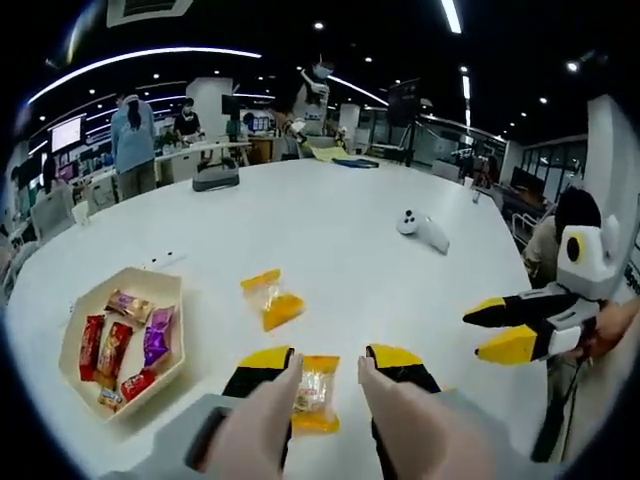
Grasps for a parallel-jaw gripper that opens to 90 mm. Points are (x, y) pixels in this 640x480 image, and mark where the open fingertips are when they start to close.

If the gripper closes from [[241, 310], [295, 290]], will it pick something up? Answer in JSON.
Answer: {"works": true}

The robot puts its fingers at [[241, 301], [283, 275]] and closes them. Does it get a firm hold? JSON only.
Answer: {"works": true}

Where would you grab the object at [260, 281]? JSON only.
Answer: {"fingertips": [[243, 310], [294, 290]]}

